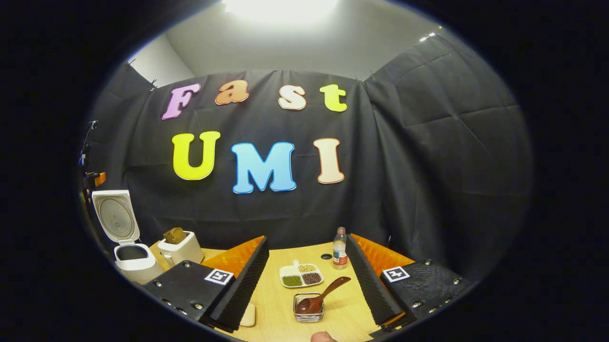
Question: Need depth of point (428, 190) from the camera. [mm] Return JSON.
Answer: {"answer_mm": 587}

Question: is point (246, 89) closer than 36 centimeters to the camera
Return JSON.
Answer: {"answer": false}

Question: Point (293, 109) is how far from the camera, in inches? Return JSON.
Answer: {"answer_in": 35.2}

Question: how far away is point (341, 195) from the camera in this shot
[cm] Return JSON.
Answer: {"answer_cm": 89.5}

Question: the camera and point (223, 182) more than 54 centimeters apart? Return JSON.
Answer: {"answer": true}

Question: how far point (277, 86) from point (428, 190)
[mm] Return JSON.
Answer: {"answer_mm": 1170}

